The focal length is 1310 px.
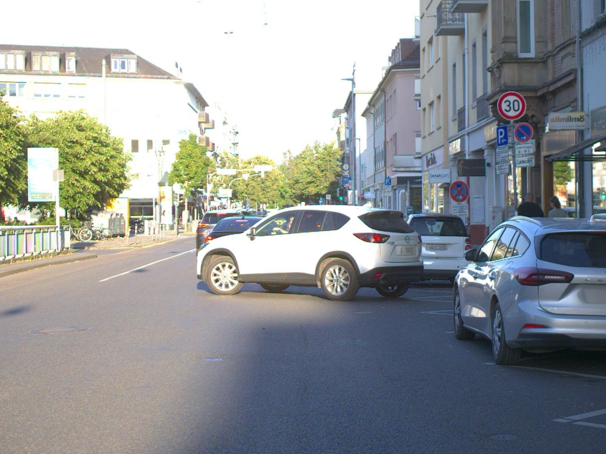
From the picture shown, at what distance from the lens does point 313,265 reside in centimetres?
2317

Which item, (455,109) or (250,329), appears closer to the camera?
(250,329)

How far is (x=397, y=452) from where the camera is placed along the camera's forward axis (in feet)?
26.7

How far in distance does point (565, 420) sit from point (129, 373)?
4287mm

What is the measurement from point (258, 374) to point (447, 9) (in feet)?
170

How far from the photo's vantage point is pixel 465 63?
55758mm

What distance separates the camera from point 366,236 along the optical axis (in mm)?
22498

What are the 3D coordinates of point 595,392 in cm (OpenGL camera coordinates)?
(250, -141, -1119)

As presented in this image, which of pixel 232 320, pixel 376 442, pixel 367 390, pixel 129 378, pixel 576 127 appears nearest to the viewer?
pixel 376 442

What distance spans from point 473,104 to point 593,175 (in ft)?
78.7

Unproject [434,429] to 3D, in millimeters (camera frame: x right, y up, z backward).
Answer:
(909, -1396, -9084)

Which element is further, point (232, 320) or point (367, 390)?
point (232, 320)

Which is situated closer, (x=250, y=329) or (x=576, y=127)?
(x=250, y=329)

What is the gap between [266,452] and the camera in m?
8.15

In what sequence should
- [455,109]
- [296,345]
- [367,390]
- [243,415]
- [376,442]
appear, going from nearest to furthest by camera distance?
[376,442], [243,415], [367,390], [296,345], [455,109]

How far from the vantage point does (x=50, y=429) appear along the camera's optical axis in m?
8.90

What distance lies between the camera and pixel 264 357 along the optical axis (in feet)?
44.3

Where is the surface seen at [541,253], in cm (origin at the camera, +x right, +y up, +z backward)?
(226, -25, -1238)

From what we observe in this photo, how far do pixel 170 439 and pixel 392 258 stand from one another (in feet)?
45.9

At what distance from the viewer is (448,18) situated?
203 feet

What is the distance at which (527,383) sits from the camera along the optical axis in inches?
455

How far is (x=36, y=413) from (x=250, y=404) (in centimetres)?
163

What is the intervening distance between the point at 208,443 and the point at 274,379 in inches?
128
